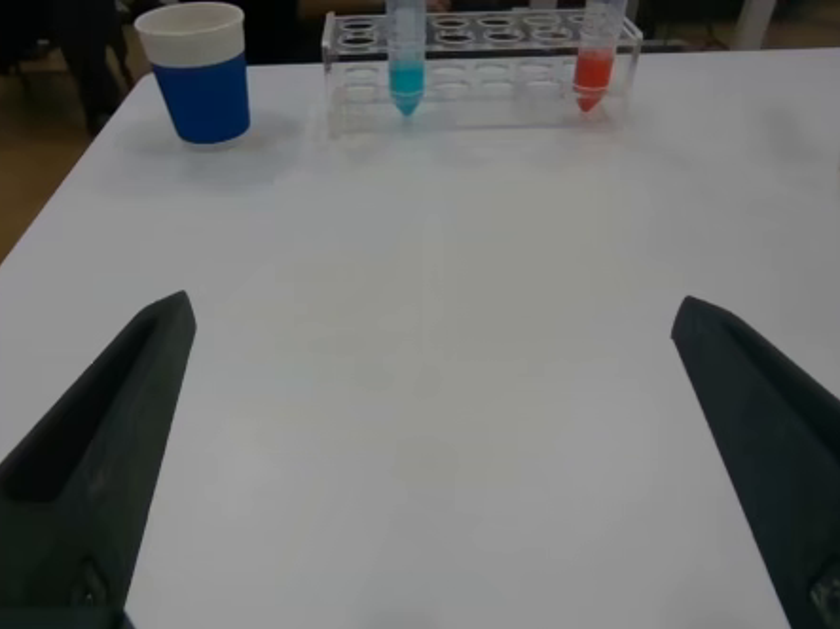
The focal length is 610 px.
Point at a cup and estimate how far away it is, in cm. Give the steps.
Pixel: (192, 35)
Endpoints: (155, 76), (246, 71)
Size in pixels = sqrt((246 - 155)^2 + (76 - 71)^2) = 91 px
Physical size ≈ 6.5 cm
Distance = focal length * physical size / size in pixels = 610 * 6.5 / 91 = 43.6 cm
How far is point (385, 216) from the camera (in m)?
0.406
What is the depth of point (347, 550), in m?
0.237
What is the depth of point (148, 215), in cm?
41.7
